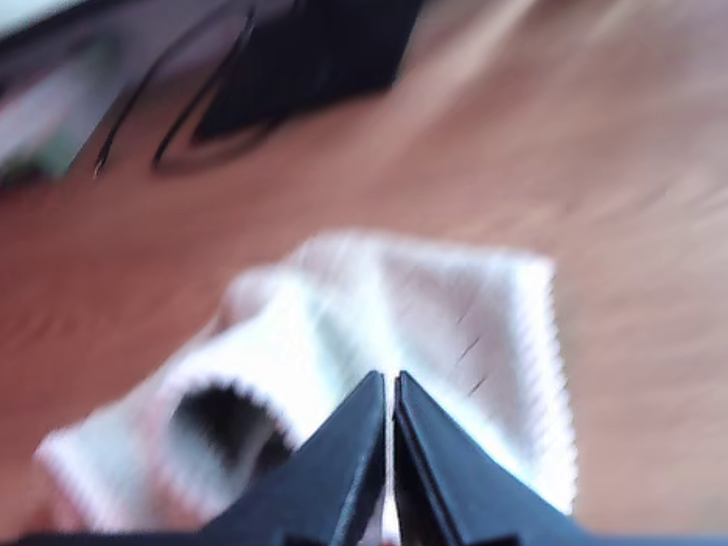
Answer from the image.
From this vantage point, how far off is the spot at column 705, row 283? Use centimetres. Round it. 25 centimetres
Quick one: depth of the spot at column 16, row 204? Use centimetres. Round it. 65 centimetres
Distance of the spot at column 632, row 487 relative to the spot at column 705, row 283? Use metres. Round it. 0.08 metres
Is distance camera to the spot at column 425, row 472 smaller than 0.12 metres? yes
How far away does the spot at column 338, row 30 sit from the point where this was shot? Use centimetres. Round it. 56 centimetres
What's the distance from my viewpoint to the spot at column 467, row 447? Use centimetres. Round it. 10 centimetres
